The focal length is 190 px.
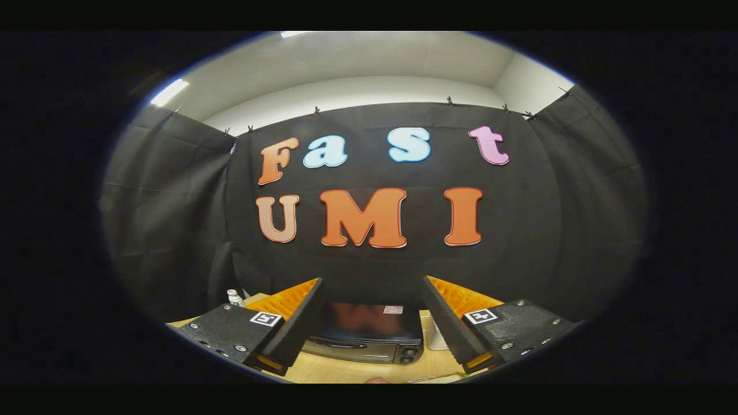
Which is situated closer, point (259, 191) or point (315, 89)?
point (259, 191)

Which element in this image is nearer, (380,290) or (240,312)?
(240,312)

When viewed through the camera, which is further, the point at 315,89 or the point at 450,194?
the point at 315,89

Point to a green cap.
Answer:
(234, 297)

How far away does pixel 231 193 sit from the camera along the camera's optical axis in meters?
0.84

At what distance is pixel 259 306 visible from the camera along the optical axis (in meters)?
0.08

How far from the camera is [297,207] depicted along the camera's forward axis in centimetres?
75.4

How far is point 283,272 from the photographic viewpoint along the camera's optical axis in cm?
77.1

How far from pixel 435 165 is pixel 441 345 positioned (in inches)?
26.79

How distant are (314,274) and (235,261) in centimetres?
55.7

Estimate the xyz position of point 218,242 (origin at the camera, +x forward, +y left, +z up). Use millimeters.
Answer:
(806, 901, -181)

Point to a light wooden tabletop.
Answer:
[346, 372]

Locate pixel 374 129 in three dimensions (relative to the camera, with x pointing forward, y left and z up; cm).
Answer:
(70.5, -0.2, 40.5)

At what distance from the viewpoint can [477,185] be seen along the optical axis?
63.3cm

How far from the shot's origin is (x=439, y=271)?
25.49 inches

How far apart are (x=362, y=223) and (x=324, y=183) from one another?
0.796 ft

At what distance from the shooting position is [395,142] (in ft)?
2.27

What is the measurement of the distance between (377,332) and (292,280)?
0.56 m

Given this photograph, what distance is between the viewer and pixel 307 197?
2.445 ft

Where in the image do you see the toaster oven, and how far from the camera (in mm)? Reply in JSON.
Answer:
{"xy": [364, 340], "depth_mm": 328}
